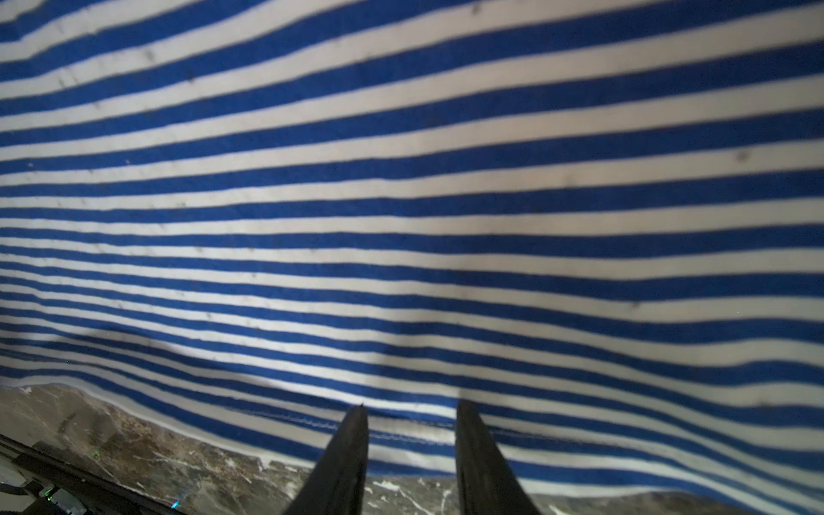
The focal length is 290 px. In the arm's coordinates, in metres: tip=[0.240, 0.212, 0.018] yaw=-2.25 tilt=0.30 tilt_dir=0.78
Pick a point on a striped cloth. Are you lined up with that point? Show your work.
Striped cloth: at (401, 208)
Going straight down, the gripper lands at: (419, 398)
Offset right in the image ≈ -0.005 m
Offset up in the image ≈ 0.064 m
Image right, in the arm's axes = (cos(yaw), sin(yaw)) = (cos(-2.25), sin(-2.25)) = (-0.628, -0.778)
Image up, in the arm's axes = (-sin(yaw), cos(yaw)) = (0.778, -0.628)
Move = offset right × image right + offset up × image up = -0.005 × (-0.628, -0.778) + 0.064 × (0.778, -0.628) = (0.053, -0.036) m
New position = tip + move = (0.240, 0.212) + (0.053, -0.036) = (0.293, 0.176) m
Length of the move = √(0.053² + (-0.036)²) = 0.064 m
Lined up (within 0.02 m)? 0.064 ≥ 0.02, so no
